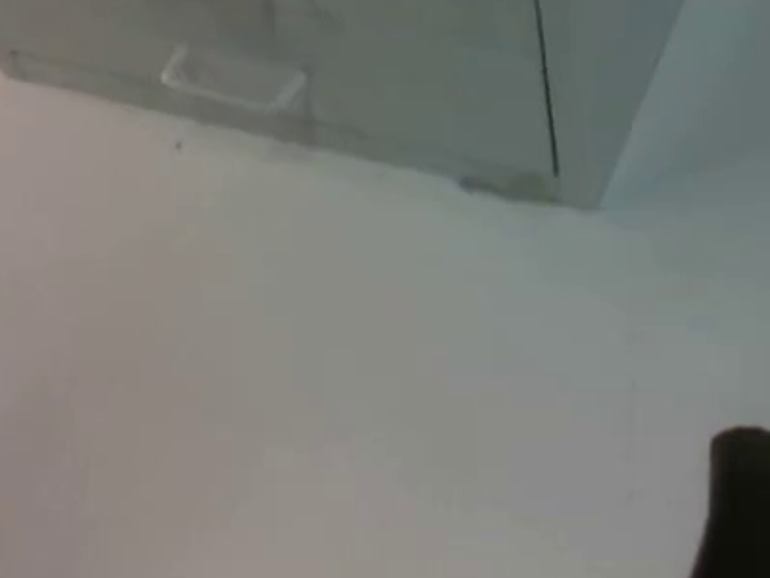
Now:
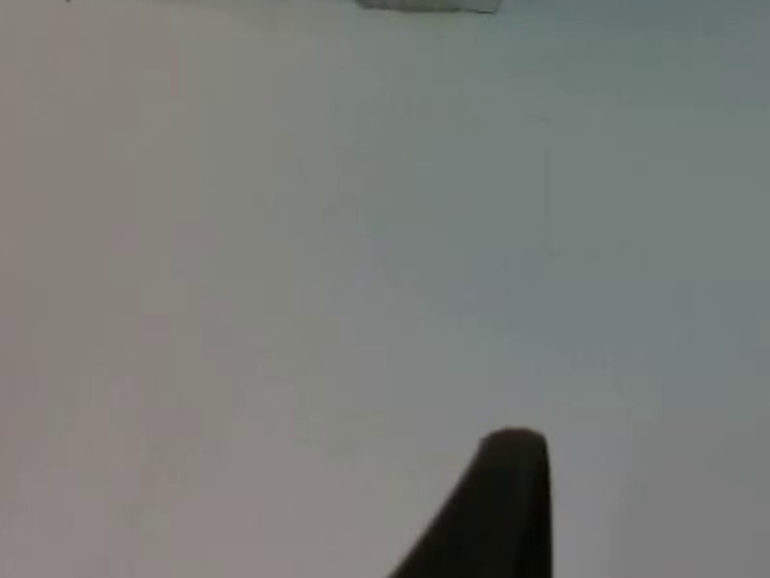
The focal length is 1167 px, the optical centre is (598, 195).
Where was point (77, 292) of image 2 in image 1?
[155, 483]
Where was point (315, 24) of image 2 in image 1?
[415, 201]
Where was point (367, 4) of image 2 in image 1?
[468, 185]
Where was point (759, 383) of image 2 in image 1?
out of view
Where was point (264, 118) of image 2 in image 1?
[355, 303]
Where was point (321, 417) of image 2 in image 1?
out of view
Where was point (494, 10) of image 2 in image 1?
[594, 207]
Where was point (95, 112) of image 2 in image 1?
[191, 277]
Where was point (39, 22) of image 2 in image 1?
[147, 168]
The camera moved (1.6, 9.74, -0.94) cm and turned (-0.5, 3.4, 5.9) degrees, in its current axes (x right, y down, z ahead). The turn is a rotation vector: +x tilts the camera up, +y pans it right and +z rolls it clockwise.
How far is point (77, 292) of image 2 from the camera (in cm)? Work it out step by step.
Match in image 1: (155, 483)
Lens distortion: small
Corrected for the turn = (155, 483) rotated by (0.5, -3.4, -5.9) degrees = (108, 528)
Disparity in y = 528 - 292 = 236 px
Pixels from centre = 528 - 195 = 333 px
Depth = (focal length * move down - pixels from centre * move ahead) / disparity = (1167 * 9.74 - 333 * (-0.94)) / 236 = (11366.58 - (-313.02)) / 236 = 11679.6 / 236 = 49.5 cm
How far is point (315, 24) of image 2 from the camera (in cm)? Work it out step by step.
Match in image 1: (415, 201)
Lens distortion: small
Corrected for the turn = (415, 201) rotated by (0.5, -3.4, -5.9) degrees = (345, 213)
Disparity in y = 213 - 24 = 189 px
Pixels from centre = 213 - 195 = 18 px
Depth = (focal length * move down - pixels from centre * move ahead) / disparity = (1167 * 9.74 - 18 * (-0.94)) / 189 = (11366.58 - (-16.92)) / 189 = 11383.5 / 189 = 60.2 cm
